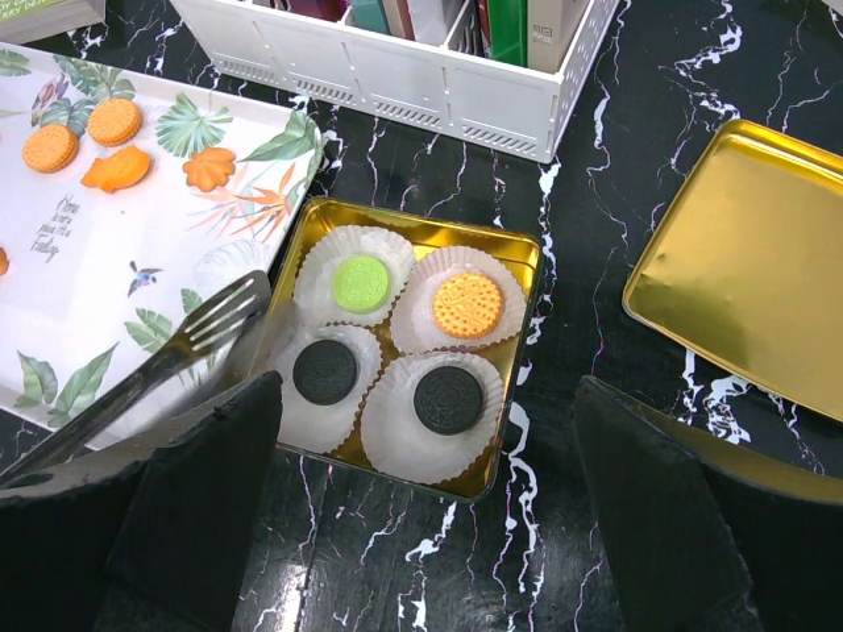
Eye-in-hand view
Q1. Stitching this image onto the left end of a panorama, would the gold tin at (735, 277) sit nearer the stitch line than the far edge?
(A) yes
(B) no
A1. (A)

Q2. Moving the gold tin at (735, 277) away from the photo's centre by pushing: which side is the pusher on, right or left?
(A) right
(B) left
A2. (B)

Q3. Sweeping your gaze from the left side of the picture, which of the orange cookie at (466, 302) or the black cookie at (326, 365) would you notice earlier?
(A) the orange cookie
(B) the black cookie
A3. (B)

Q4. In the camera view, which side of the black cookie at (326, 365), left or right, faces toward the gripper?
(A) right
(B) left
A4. (A)

